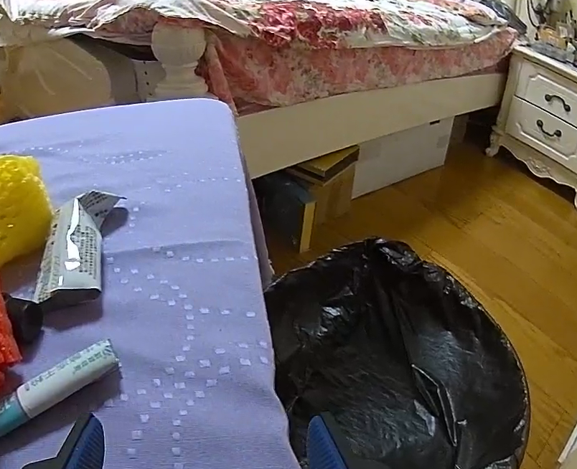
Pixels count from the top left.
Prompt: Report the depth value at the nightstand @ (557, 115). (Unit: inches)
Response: 62.0 in.

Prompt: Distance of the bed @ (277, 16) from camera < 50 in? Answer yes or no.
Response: Yes.

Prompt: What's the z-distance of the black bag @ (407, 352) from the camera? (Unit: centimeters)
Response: 40.8 cm.

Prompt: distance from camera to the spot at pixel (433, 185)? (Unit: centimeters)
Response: 157.6 cm.

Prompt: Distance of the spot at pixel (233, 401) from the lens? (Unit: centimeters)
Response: 15.8 cm.

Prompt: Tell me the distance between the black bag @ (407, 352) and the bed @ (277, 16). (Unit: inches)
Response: 27.1 in.

